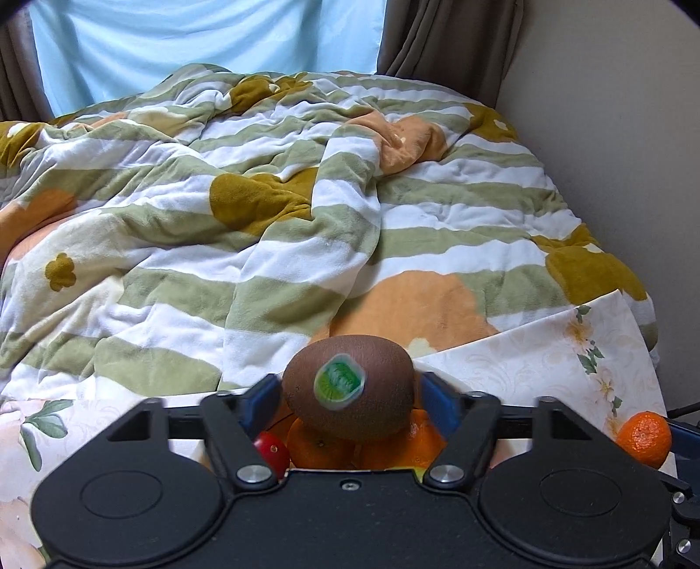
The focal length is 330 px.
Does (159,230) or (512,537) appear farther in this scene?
(159,230)

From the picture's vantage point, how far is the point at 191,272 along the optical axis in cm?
43.9

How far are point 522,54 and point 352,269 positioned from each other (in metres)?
1.00

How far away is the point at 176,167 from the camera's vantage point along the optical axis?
0.48m

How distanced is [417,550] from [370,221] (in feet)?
1.55

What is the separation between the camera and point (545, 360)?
233 mm

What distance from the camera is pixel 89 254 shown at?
392 millimetres

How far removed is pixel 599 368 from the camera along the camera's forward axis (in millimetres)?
229

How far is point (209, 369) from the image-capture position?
13.65 inches

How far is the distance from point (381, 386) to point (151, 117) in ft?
2.57

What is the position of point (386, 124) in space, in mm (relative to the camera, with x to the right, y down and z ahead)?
(78, -387, 619)

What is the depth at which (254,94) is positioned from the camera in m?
0.68

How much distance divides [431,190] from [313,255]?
12.79 inches

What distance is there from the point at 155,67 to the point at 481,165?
1124 millimetres

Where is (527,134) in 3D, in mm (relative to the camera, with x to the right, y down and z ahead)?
(576, -557, 842)

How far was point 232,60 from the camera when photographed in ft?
2.79

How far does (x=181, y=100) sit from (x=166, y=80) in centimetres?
18.7

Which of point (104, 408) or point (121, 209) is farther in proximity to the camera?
point (121, 209)

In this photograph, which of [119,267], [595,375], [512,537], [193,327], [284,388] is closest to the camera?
[512,537]

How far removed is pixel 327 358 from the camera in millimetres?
135

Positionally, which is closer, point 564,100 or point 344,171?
point 344,171

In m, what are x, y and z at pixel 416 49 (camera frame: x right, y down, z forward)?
(0.220, -0.861, 0.829)

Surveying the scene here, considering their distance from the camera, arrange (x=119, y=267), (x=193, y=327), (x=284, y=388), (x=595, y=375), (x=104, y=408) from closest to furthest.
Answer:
1. (x=284, y=388)
2. (x=104, y=408)
3. (x=595, y=375)
4. (x=193, y=327)
5. (x=119, y=267)
